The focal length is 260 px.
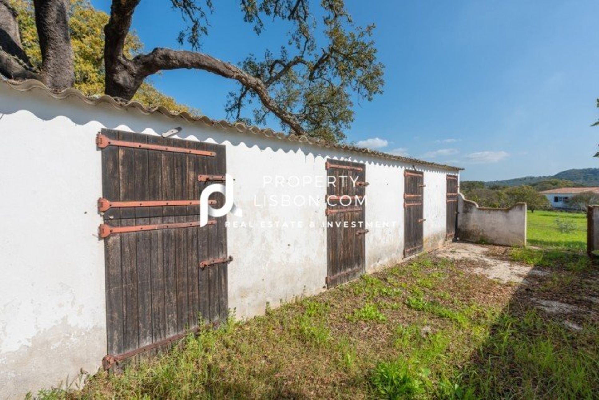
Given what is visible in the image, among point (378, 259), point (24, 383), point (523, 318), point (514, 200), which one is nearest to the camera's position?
point (24, 383)

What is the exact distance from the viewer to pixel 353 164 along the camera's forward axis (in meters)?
5.67

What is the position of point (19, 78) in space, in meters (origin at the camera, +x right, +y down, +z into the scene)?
(-4.89, -2.12, 4.62)

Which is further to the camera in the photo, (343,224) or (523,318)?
(343,224)

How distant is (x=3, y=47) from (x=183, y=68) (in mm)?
3355

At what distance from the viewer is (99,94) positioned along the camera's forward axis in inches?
106

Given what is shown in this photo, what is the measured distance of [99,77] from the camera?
1194cm

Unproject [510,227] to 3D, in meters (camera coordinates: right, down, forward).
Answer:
(7.25, 0.94, 9.09)

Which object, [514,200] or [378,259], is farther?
[514,200]

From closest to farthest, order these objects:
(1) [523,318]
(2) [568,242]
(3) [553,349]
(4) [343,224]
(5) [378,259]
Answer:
1. (3) [553,349]
2. (1) [523,318]
3. (4) [343,224]
4. (5) [378,259]
5. (2) [568,242]

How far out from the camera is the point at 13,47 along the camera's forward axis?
219 inches

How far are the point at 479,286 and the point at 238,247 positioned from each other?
484 cm

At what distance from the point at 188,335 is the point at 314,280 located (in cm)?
234

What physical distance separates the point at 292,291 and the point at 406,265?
12.0 ft

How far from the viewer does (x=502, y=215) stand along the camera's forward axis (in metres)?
9.27

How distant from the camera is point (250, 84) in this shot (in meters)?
7.23

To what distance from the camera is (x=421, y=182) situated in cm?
810

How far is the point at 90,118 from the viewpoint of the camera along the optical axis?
98.7 inches

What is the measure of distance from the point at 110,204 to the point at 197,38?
23.1ft

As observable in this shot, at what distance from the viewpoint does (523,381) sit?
8.65ft

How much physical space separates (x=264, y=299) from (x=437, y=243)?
713 cm

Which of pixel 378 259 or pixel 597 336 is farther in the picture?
pixel 378 259

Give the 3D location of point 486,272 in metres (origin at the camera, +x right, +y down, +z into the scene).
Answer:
(4.43, 1.73, 6.28)
